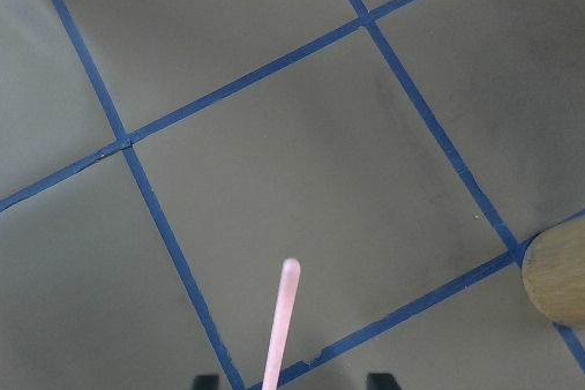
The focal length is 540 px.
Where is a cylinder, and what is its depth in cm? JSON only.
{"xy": [571, 262], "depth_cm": 34.8}
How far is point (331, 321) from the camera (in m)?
0.426
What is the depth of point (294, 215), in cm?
44.6
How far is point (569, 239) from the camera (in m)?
0.358
